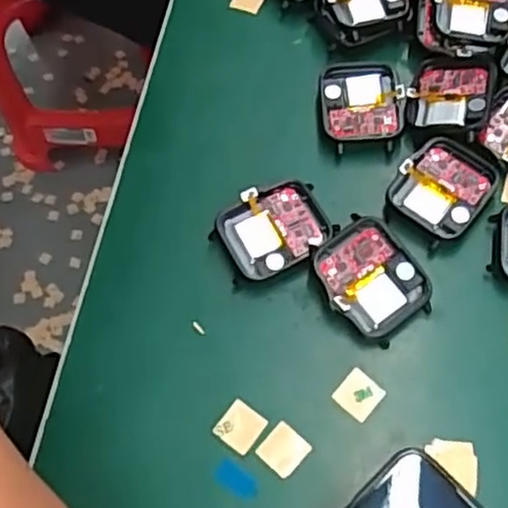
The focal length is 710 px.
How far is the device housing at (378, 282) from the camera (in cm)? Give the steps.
Opposite edges: (329, 238), (405, 325)
True span: about 4.6 cm
Span in the image = sqrt((405 - 329)^2 + (325 - 238)^2) = 116 px
Depth = focal length * true span / span in the image = 710 * 4.6 / 116 = 28.2 cm
